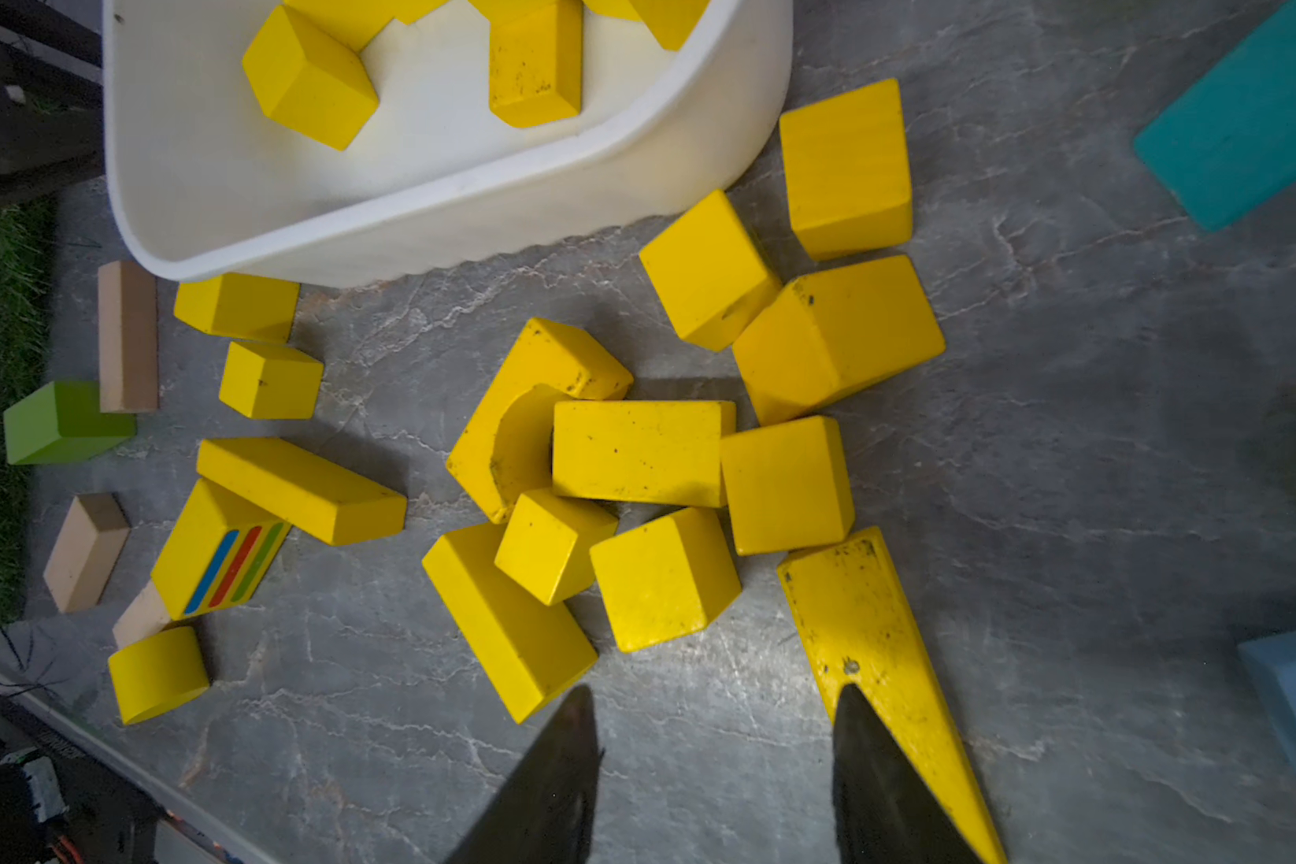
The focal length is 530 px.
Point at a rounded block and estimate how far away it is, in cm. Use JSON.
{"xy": [157, 669], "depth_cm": 25.3}
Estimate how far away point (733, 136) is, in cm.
13.7
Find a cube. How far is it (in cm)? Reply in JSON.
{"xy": [844, 134], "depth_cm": 13.2}
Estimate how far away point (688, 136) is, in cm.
12.5
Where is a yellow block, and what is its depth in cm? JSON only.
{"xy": [849, 606], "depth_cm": 14.3}
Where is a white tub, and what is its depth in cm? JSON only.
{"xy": [446, 187], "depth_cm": 12.9}
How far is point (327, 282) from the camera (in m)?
0.209
